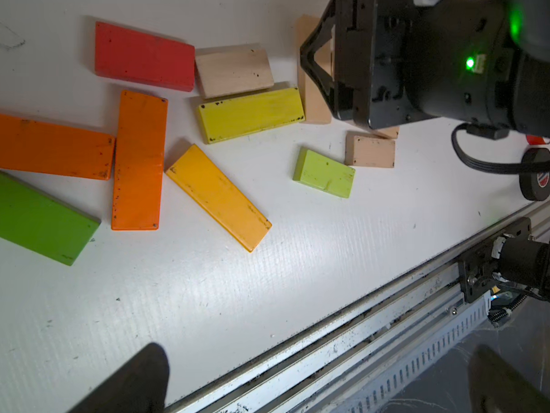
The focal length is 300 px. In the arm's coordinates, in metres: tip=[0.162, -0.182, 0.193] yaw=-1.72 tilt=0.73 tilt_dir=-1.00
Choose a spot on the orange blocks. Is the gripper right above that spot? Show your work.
Orange blocks: at (7, 138)
Where the gripper would land: (193, 253)
Error right in the picture ≈ -0.103 m
Error up in the picture ≈ 0.077 m
Picture right, in the arm's axes = (cos(yaw), sin(yaw)) = (cos(-1.72), sin(-1.72)) = (-0.149, -0.989)
Picture up, in the arm's axes = (-sin(yaw), cos(yaw)) = (0.989, -0.149)
Move = error right × picture right + error up × picture up = -0.103 × (-0.149, -0.989) + 0.077 × (0.989, -0.149) = (0.091, 0.090) m
Target = tip + move = (0.162, -0.182) + (0.091, 0.090) = (0.253, -0.092) m
Distance to move = √(0.091² + 0.090²) = 0.128 m
Lined up (within 0.02 m)? 0.128 ≥ 0.02, so no
